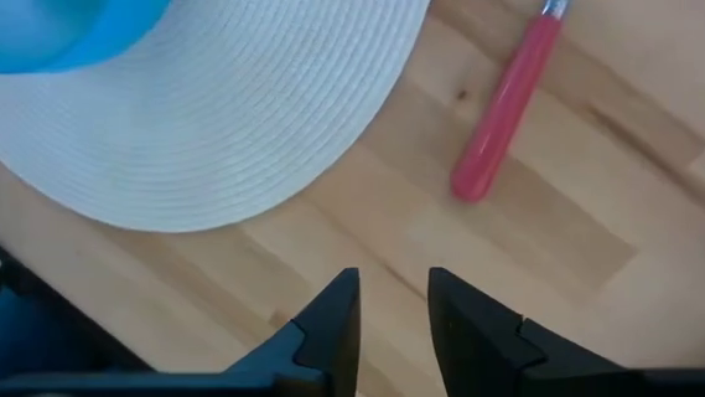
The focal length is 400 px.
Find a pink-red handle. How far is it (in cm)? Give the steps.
Pixel: (501, 112)
Edge pixels: (494, 90), (526, 106)
Apparent span = sqrt((526 - 494)**2 + (106 - 90)**2) = 36 px
Physical span ~ 1.8 cm
Depth = focal length * physical span / apparent span = 400 * 1.8 / 36 = 20.0 cm
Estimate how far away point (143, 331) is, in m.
0.297
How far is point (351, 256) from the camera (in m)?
0.244
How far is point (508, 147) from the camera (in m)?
0.209
